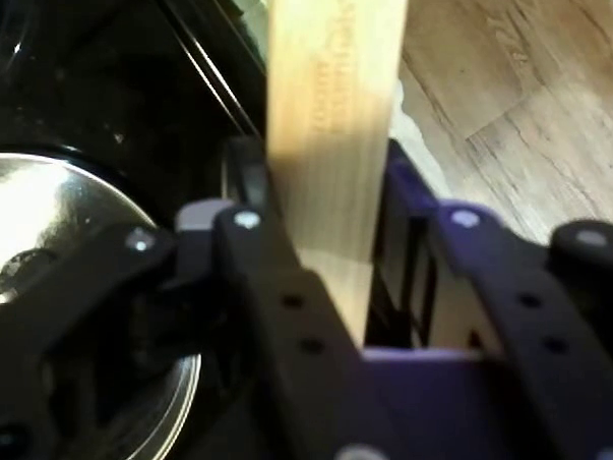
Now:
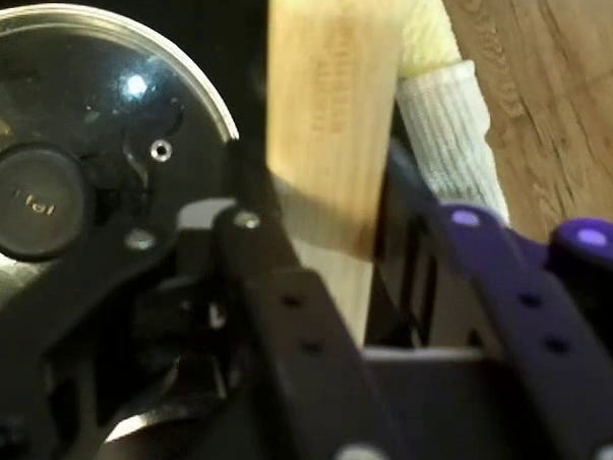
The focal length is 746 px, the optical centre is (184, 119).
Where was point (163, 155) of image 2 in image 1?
hidden
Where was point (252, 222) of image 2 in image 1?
on the gripper
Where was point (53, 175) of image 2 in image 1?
out of view
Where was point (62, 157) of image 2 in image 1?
out of view
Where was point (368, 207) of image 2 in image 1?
moved
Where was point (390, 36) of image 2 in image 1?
moved
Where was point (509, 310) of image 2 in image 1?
on the gripper
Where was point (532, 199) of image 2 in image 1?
[489, 31]
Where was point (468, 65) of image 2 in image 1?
hidden
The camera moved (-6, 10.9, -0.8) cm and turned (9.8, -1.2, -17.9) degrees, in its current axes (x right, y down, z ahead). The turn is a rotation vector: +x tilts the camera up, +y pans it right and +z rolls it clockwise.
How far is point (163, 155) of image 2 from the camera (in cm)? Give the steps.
In image 1: hidden, so can't triangulate
Depth by eye ≈ 39.1 cm
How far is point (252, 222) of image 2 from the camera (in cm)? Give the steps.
In image 1: it moves with the camera, so can't triangulate
Depth by eye ≈ 12.9 cm
